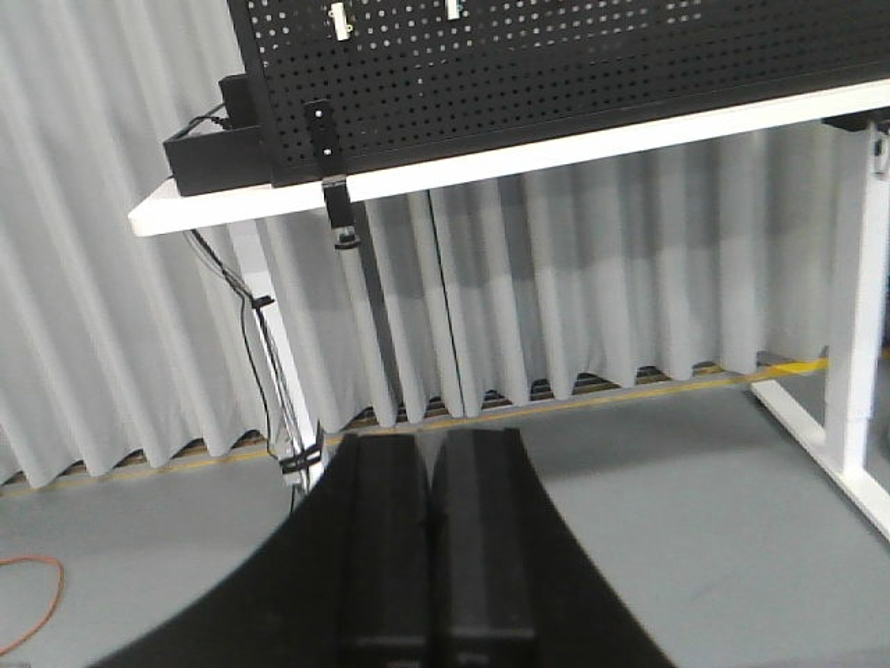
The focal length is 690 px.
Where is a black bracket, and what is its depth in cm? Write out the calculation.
Pixel: (320, 114)
Edge pixels: (316, 100), (350, 248)
Span in the image = √((350 - 316)² + (248 - 100)²) = 152 px
Real span ≈ 18.1 cm
Distance from the camera = focal length × real span / span in the image = 690 × 18.1 / 152 = 82.2 cm
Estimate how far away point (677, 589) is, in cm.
123.2
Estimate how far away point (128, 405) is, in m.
1.728
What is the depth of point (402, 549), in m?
0.083
